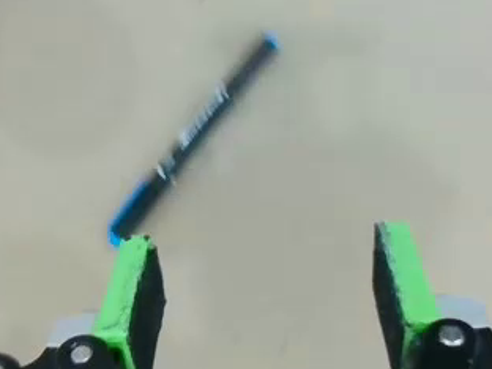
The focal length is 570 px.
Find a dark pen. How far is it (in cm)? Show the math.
Location: (193, 137)
Edges: (109, 242), (274, 35)
Size in pixels = √((274 − 109)² + (242 − 35)²) = 265 px
True size ≈ 13.3 cm
Depth = focal length × true size / size in pixels = 570 × 13.3 / 265 = 28.6 cm
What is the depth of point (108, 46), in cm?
28.1
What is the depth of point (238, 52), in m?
0.283
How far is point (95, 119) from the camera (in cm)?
28.2
